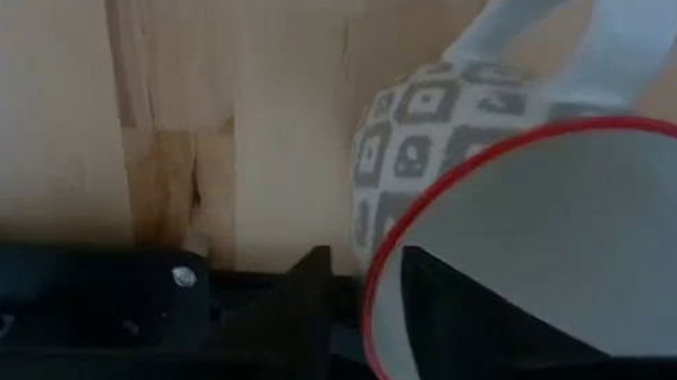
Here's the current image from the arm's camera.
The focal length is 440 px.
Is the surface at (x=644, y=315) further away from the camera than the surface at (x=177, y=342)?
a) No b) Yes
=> a
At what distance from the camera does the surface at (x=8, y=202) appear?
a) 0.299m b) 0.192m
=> b
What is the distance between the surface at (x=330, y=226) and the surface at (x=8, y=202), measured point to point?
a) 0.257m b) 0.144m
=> b
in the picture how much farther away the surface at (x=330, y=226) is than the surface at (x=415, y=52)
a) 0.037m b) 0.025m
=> a
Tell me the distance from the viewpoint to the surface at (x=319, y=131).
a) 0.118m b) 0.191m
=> b
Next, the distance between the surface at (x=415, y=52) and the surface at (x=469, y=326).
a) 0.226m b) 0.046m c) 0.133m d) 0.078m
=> c
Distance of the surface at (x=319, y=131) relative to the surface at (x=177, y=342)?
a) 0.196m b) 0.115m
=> b
